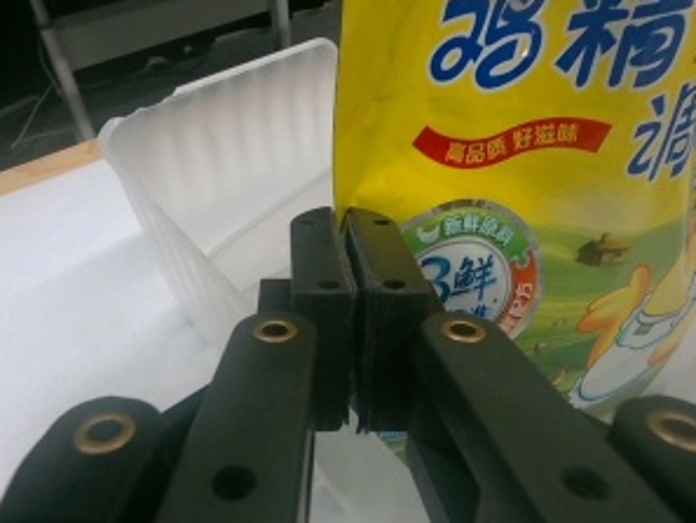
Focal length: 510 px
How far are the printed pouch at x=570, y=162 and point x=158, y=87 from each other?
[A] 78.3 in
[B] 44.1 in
[A] 78.3 in
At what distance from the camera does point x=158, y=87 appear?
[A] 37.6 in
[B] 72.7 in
[B] 72.7 in
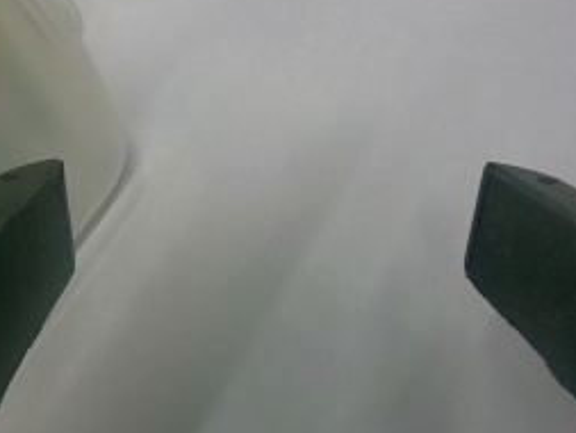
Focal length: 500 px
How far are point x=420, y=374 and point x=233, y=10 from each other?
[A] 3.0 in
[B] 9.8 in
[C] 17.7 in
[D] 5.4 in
[D] 5.4 in
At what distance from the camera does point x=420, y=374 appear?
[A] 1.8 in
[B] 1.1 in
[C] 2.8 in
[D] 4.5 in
[D] 4.5 in
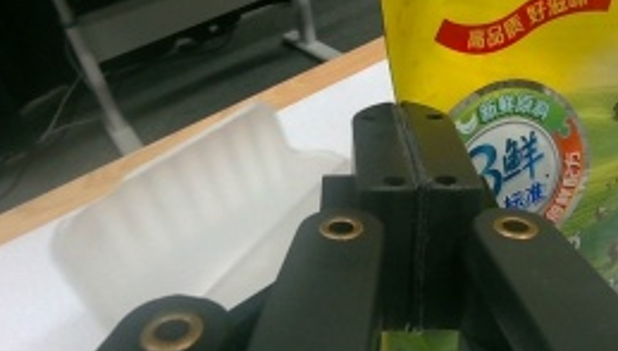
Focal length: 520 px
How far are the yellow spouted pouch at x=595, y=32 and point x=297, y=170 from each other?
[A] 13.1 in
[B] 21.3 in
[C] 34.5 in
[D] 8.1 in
[D] 8.1 in
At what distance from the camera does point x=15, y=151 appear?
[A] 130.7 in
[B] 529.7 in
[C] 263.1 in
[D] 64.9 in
[D] 64.9 in
